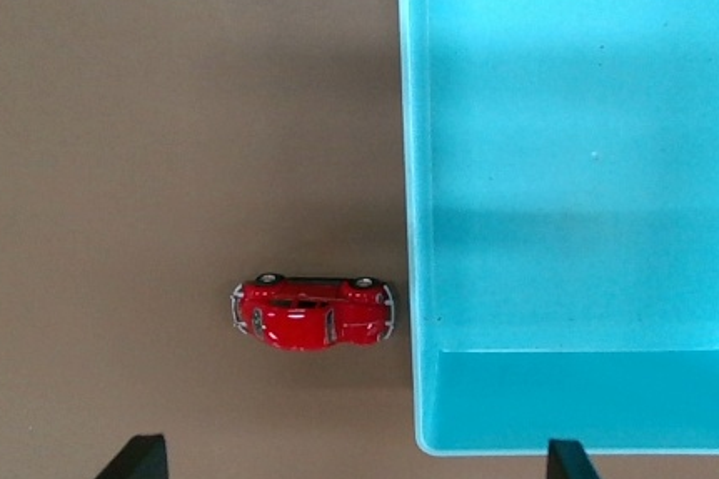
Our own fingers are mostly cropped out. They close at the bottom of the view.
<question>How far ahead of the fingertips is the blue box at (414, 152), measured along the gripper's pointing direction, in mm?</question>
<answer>Roughly 185 millimetres.</answer>
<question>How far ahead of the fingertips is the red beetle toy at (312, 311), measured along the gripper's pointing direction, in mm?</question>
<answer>Roughly 273 millimetres.</answer>
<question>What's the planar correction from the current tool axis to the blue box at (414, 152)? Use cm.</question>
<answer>To line the gripper up with the blue box at (414, 152) in its own frame, it should move 1.7 centimetres to the right and 7.5 centimetres up.</answer>
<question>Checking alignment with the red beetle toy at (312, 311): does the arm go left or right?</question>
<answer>From what I can see, left.</answer>
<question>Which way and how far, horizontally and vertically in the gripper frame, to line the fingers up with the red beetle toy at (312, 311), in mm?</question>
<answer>It's 50 millimetres to the left and 33 millimetres down in the gripper's frame.</answer>
